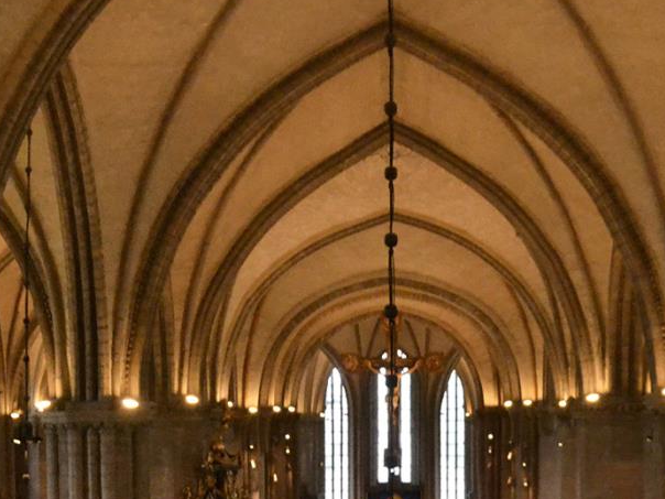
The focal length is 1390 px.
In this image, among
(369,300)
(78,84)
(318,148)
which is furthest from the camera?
(369,300)

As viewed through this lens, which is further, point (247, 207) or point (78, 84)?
point (247, 207)

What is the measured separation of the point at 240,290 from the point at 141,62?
17.5m

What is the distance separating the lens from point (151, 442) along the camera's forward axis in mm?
20365

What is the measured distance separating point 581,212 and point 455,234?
8.55m

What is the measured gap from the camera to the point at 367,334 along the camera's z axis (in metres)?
59.0

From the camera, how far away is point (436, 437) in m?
60.0

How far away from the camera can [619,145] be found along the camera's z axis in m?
19.4

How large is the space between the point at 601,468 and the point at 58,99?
1432 centimetres

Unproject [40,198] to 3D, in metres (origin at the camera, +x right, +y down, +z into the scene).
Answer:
(-4.00, -0.67, 19.51)

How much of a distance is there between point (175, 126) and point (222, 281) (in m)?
8.18

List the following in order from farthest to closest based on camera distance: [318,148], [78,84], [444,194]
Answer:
[444,194], [318,148], [78,84]

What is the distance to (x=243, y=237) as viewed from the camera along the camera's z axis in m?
26.8

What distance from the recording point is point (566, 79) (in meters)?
19.2

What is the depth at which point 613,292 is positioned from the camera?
25.3 metres

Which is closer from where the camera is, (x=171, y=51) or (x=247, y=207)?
(x=171, y=51)

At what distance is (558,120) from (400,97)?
14.3 feet

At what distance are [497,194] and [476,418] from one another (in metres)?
30.6

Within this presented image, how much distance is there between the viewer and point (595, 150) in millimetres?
19921

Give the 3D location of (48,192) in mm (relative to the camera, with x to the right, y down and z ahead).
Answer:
(-3848, -759, 19367)

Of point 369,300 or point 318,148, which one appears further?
point 369,300

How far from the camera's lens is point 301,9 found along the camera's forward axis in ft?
61.8

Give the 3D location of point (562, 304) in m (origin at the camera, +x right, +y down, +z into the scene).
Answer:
(4.56, 1.09, 27.37)
